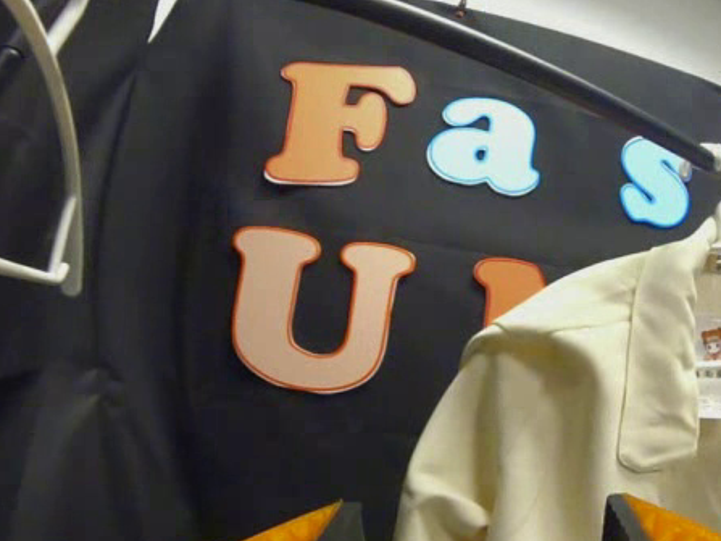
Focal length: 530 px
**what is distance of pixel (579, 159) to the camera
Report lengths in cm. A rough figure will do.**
Its depth is about 96 cm.

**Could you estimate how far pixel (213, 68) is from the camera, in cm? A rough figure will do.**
Approximately 101 cm.

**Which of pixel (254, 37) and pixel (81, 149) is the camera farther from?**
Pixel (254, 37) sits farther back.

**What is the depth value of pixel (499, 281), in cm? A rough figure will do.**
Approximately 94 cm.

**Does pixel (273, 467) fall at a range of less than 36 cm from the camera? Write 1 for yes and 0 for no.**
0

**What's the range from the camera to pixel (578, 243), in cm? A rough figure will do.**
Looks like 94 cm.

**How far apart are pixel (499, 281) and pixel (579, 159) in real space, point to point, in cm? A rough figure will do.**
34 cm or so.

